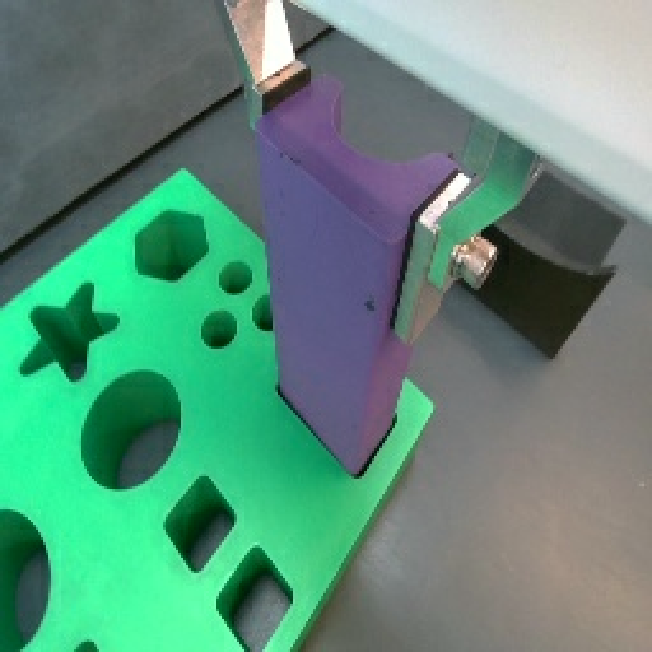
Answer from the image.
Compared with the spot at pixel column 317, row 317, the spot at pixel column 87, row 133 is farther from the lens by 20.5 centimeters.
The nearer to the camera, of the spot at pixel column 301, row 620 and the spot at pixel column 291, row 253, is the spot at pixel column 291, row 253.
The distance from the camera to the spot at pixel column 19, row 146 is 31.8 centimeters.
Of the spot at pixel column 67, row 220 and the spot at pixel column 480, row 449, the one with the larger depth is the spot at pixel column 67, row 220.
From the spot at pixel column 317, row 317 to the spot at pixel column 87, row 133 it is 31.6 centimeters.
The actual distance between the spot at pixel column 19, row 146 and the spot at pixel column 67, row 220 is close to 5.2 centimeters.
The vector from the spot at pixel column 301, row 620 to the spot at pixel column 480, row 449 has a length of 14.4 centimeters.
